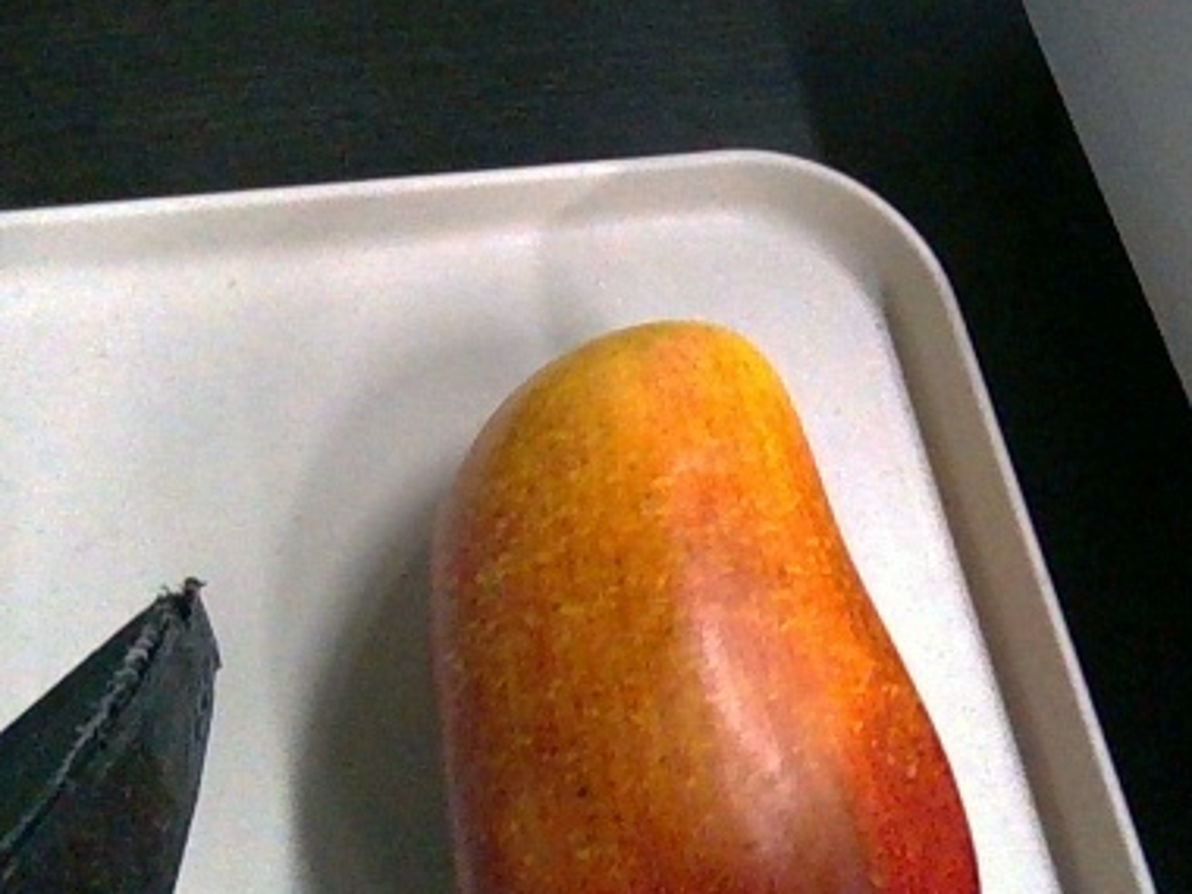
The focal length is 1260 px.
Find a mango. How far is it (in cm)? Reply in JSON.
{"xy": [688, 704], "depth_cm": 12.8}
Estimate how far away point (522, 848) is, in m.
0.130
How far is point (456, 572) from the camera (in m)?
0.150
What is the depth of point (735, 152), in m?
0.220
